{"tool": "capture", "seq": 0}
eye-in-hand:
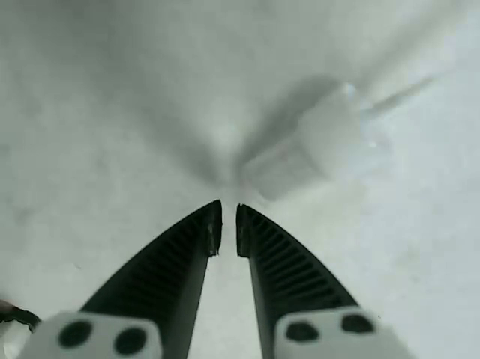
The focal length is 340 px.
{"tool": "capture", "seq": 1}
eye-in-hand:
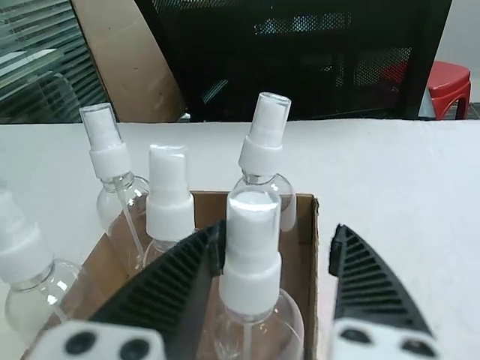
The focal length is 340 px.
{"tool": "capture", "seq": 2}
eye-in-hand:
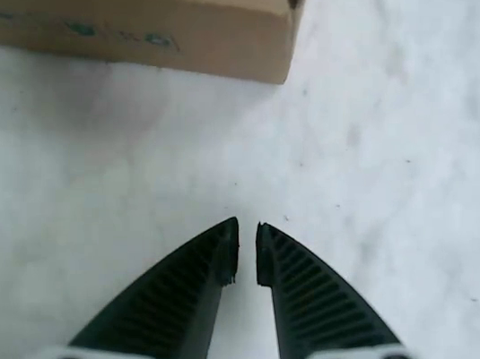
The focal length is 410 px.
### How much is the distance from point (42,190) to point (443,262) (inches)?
6.4 inches

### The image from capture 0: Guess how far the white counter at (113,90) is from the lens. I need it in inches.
5.9 inches

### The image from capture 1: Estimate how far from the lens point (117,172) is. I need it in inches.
8.3 inches

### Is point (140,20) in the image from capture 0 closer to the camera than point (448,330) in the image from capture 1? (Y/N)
Y

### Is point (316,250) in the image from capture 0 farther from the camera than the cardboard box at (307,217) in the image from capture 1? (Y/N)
N

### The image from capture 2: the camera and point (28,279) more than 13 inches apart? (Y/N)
N

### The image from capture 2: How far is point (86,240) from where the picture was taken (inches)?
6.5 inches

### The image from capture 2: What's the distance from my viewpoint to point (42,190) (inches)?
6.7 inches

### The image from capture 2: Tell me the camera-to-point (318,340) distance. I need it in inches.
3.4 inches

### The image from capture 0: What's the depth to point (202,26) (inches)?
5.2 inches

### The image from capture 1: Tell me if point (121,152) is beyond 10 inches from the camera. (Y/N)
N

